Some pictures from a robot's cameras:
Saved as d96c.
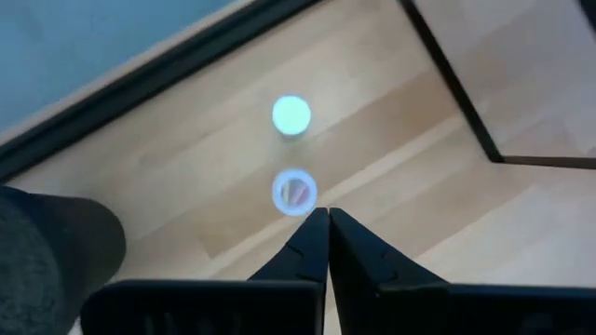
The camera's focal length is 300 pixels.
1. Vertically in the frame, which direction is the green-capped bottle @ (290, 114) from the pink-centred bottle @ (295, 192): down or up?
Up.
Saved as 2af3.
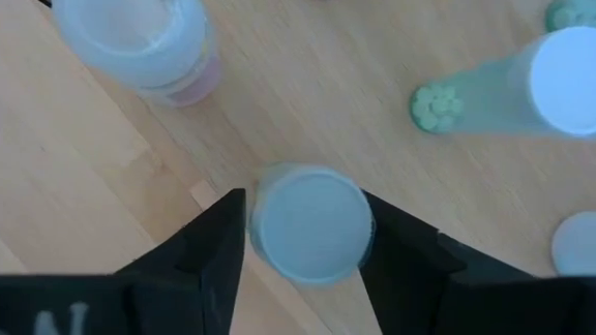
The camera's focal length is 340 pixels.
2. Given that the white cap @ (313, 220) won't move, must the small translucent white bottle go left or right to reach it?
Right.
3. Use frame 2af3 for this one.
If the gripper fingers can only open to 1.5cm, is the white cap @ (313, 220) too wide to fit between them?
Yes.
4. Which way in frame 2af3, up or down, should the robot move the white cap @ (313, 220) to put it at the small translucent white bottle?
Up.
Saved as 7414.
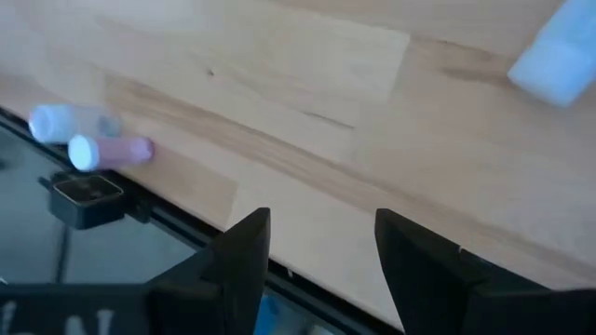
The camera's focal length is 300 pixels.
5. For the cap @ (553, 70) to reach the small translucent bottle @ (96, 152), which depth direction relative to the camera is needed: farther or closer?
Farther.
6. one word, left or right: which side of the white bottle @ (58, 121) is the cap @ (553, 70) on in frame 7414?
Right.
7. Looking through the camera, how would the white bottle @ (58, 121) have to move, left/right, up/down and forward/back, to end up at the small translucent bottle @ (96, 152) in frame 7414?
Right by 4.3cm, down by 2.7cm, back by 1.7cm.
